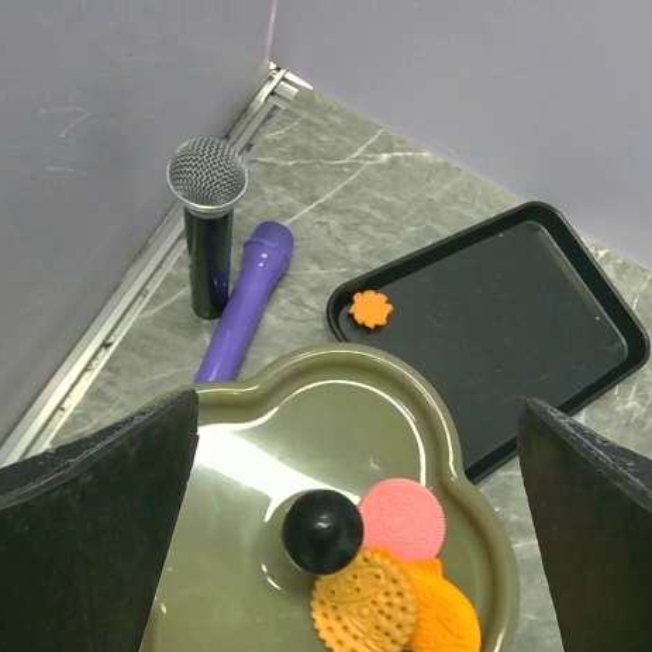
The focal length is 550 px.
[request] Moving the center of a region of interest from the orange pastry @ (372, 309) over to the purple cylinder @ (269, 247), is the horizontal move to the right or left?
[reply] Left
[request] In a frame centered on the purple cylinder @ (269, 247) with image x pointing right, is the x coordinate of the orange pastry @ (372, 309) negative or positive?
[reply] Positive
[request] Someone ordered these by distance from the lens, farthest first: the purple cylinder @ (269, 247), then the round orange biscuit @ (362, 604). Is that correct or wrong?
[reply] Correct
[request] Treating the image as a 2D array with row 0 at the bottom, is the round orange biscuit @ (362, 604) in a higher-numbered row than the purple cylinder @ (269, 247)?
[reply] No
